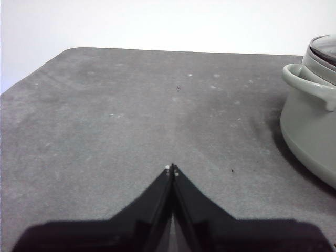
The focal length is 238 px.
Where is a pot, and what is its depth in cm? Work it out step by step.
Pixel: (309, 120)
Edge pixels: (308, 45), (308, 169)
Span in the image = 169 - 45 = 124 px
Actual span ≈ 15.0 cm
Distance = focal length × actual span / span in the image = 238 × 15.0 / 124 = 28.8 cm
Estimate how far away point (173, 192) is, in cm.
11.1
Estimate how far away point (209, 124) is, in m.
0.391
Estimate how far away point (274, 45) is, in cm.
72.1
